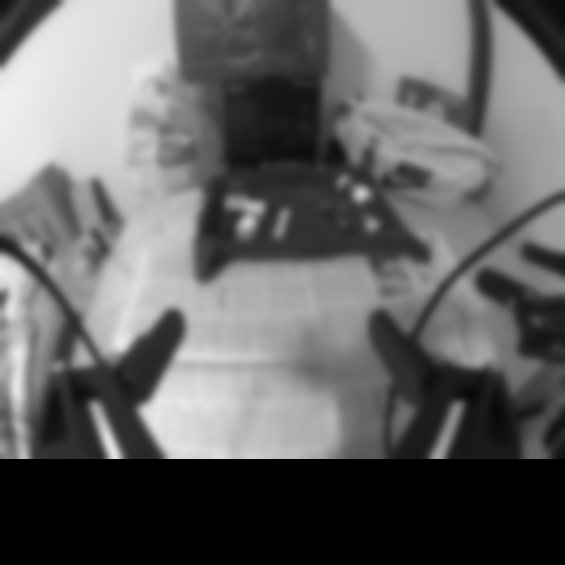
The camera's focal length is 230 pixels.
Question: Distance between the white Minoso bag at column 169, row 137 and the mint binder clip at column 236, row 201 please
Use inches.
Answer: 8

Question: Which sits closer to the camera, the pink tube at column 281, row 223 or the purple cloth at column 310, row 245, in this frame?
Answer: purple cloth

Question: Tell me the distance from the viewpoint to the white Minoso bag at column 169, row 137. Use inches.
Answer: 15

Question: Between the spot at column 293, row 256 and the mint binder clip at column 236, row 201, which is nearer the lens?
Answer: spot at column 293, row 256

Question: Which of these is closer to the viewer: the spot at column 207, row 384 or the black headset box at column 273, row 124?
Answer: spot at column 207, row 384

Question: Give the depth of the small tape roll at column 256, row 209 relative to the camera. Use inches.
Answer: 15

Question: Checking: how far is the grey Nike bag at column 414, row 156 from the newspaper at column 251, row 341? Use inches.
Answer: 18

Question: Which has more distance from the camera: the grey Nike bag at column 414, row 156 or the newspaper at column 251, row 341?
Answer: grey Nike bag

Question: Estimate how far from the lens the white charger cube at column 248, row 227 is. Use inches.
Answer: 14

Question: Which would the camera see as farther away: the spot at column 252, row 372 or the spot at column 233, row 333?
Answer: spot at column 233, row 333

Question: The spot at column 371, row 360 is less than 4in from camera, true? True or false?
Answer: False.

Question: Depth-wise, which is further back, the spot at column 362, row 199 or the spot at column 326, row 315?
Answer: spot at column 362, row 199

